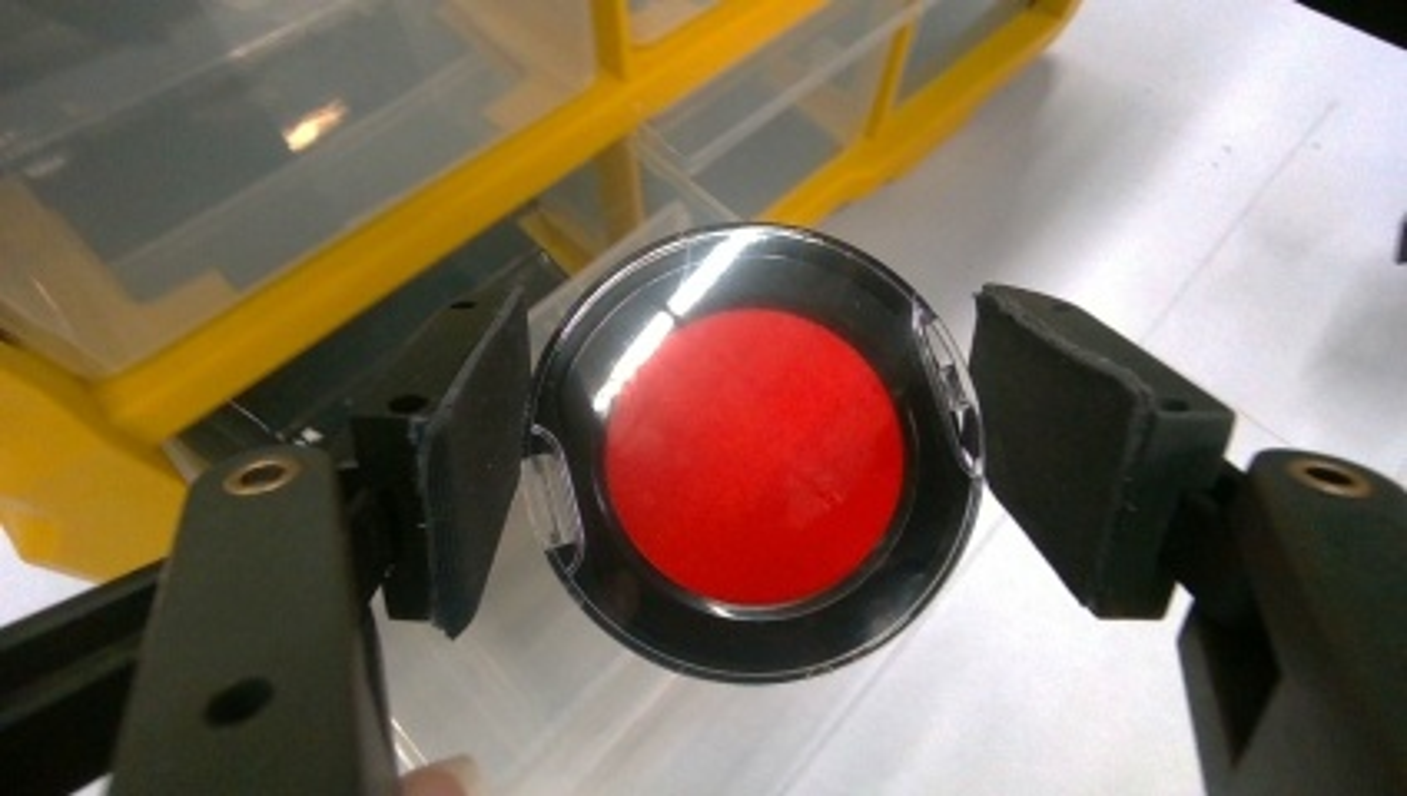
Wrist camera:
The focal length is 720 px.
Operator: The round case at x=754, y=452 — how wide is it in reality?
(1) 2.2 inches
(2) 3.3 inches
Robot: 1
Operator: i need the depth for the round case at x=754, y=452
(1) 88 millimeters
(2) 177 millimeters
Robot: 1
